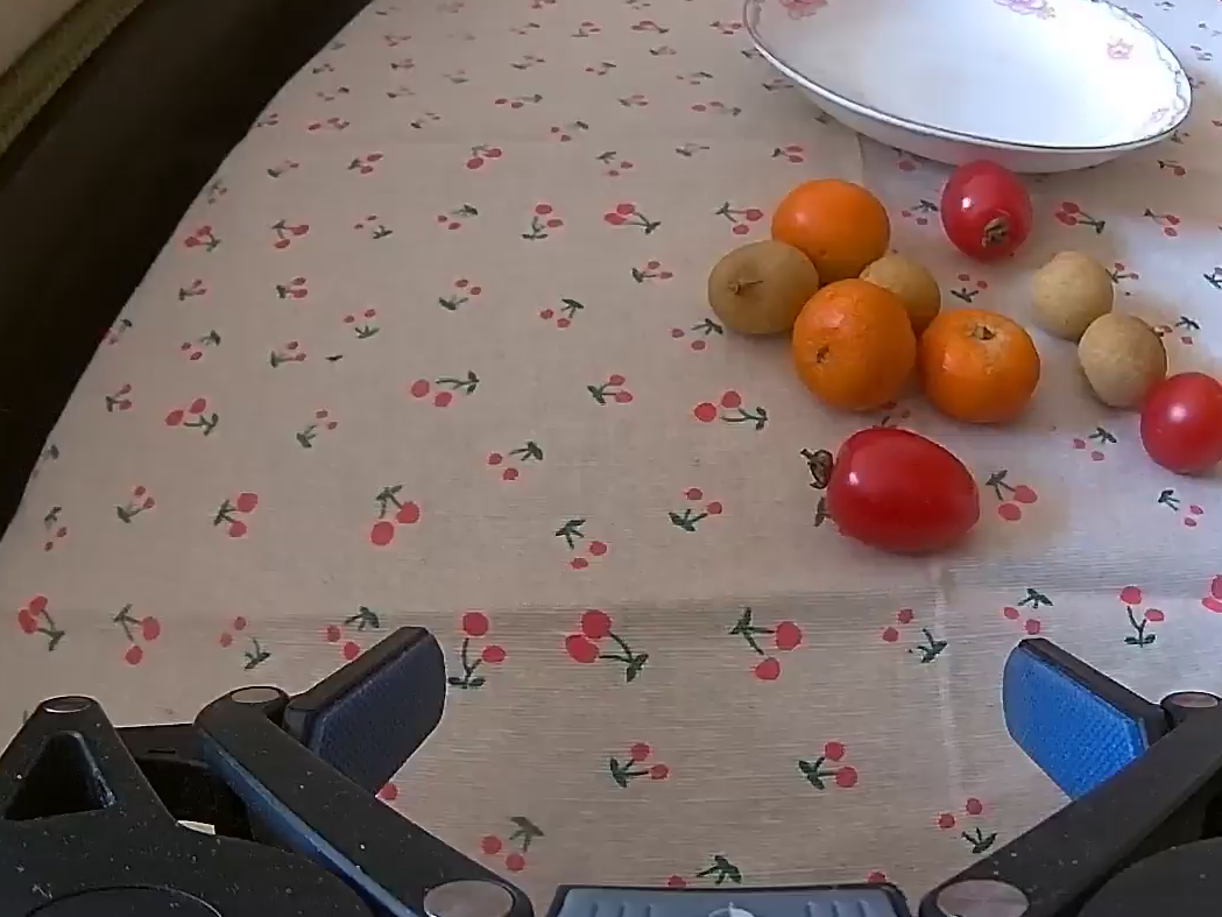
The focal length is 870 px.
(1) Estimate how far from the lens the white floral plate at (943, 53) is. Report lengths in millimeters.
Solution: Roughly 357mm from the viewpoint.
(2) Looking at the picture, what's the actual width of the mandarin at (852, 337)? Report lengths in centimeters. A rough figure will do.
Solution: About 3cm across.
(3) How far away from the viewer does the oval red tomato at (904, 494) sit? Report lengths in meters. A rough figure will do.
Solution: It's about 0.20m away.
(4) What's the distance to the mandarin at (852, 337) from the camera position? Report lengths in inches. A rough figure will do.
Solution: I'd say 9in.
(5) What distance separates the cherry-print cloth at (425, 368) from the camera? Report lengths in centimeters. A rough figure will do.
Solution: Looks like 24cm.
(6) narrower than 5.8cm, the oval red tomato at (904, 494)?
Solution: Yes.
